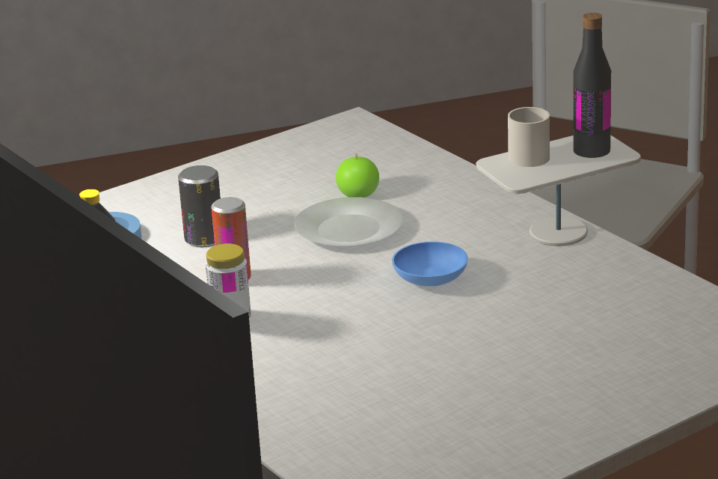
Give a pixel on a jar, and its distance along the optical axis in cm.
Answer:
[229,273], 293.6 cm

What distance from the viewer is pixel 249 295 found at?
2988 mm

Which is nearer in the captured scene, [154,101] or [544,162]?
[544,162]

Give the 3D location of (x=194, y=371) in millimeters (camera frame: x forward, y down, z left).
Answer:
(2257, 152, 190)

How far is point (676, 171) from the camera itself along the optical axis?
4.481 m

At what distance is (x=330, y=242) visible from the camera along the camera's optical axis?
318.8 cm

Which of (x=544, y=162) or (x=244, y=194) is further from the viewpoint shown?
(x=244, y=194)

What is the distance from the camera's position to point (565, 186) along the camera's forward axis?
14.566ft

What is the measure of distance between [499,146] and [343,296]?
2.772 metres

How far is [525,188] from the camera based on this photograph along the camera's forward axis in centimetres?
305.7

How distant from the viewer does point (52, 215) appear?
8.072 feet

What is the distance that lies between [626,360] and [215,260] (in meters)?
0.628

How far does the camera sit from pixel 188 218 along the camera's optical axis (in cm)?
320.6

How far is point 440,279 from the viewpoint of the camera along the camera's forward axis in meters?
3.030

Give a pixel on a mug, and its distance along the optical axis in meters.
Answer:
[529,136], 3.101 meters

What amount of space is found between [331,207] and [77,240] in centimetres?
94.0

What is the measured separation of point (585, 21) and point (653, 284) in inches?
16.68

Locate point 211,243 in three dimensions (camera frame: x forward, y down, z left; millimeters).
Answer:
(3223, 7, 243)
